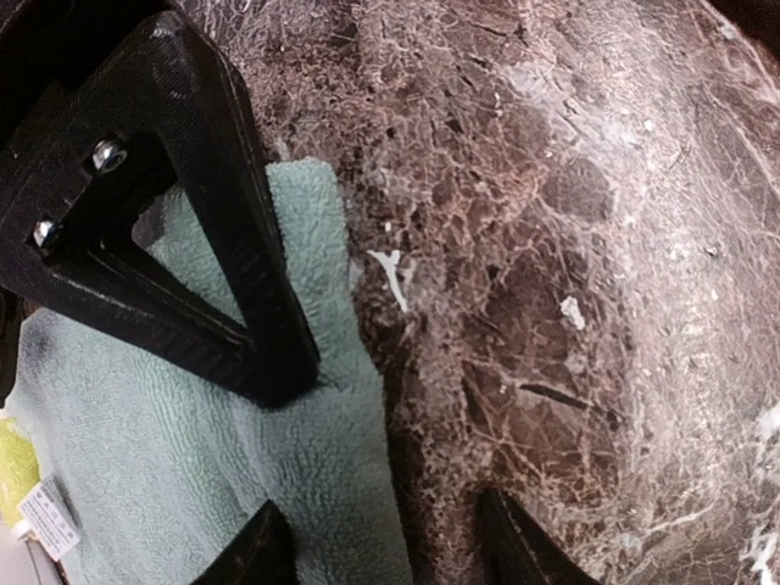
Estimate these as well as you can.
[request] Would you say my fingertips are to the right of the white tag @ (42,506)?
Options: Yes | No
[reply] Yes
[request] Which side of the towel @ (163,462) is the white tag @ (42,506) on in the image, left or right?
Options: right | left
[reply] left
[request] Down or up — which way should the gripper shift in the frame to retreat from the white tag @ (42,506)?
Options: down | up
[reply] up
